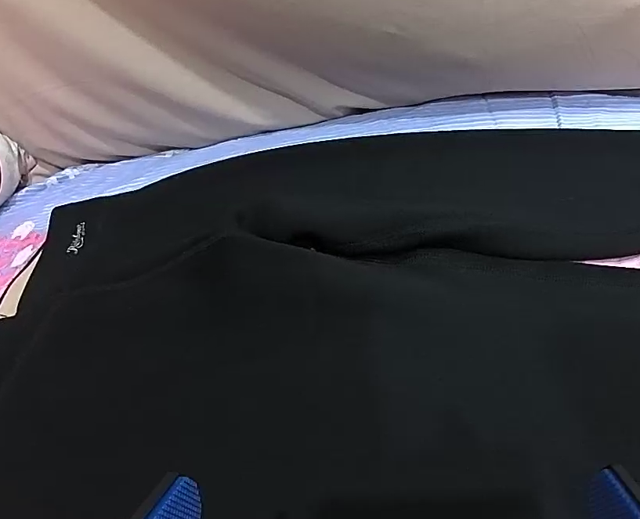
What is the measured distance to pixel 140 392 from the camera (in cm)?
26.8

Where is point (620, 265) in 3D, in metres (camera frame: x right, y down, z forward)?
(0.203, -0.002, 0.284)

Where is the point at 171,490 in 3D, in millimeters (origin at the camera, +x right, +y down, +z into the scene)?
(-36, 51, 98)

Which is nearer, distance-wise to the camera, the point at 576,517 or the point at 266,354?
the point at 576,517

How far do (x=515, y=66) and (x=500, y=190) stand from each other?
0.182 metres

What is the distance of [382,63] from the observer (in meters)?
0.461

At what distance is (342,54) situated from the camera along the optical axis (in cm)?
45.5

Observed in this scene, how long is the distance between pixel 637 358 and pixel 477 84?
355 millimetres

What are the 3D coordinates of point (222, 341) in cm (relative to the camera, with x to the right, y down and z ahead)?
(-5.9, 4.8, 28.3)

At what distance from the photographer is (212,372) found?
26.8 centimetres

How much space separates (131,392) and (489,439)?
0.205 m

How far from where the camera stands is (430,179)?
379mm

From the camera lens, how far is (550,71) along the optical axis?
44.1 centimetres

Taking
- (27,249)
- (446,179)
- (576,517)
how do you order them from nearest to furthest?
(576,517), (446,179), (27,249)

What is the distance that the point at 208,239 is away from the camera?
0.336 metres

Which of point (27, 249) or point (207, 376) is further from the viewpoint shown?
point (27, 249)

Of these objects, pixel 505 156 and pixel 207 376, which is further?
pixel 505 156

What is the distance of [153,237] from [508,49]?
374 millimetres

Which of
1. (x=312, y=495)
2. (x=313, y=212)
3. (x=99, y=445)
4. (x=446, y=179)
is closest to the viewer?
(x=312, y=495)

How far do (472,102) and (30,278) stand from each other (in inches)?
19.80

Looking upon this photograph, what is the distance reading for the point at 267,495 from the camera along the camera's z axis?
20.6 centimetres

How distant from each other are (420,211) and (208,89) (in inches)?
12.70

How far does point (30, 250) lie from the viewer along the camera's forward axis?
0.500 metres
